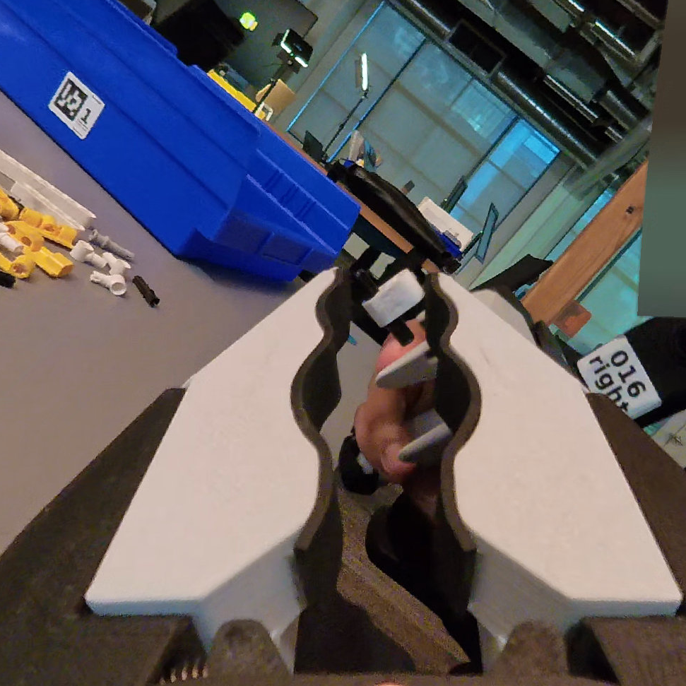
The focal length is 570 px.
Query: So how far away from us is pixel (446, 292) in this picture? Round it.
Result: 5 inches
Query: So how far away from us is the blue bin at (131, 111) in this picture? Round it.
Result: 16 inches
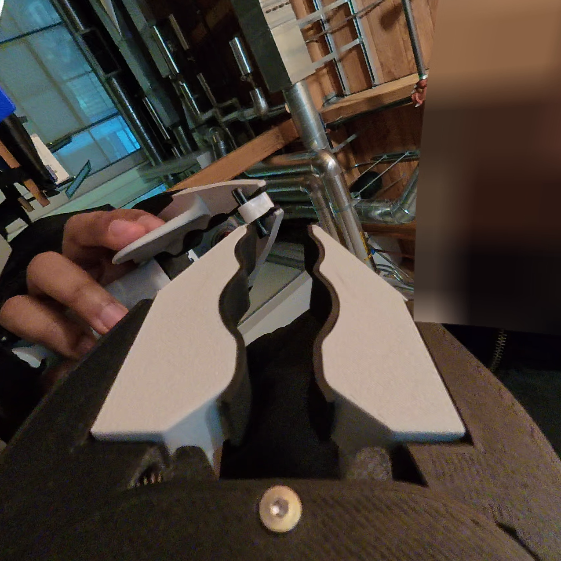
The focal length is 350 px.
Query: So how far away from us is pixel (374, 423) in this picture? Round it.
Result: 3 inches
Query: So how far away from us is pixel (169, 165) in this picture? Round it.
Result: 193 inches
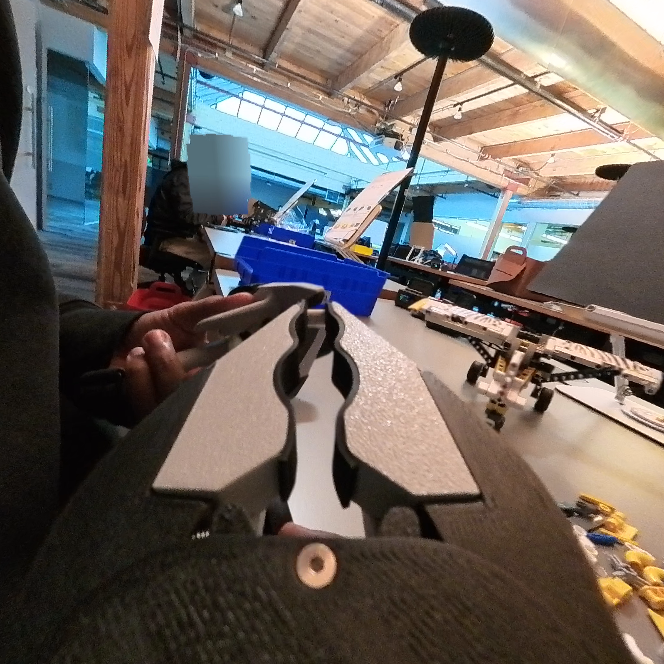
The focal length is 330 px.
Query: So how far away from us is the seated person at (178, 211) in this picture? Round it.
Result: 91 inches
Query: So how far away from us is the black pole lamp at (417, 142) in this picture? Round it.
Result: 72 inches
